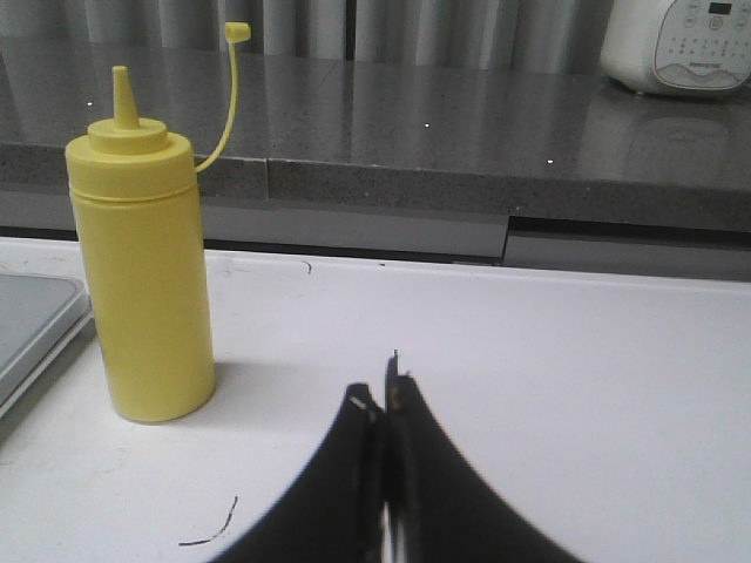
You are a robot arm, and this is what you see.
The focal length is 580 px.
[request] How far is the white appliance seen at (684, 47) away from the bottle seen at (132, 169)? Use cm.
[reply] 82.2
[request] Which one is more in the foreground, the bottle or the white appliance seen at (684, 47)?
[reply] bottle
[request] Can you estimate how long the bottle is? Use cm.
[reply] 20.1
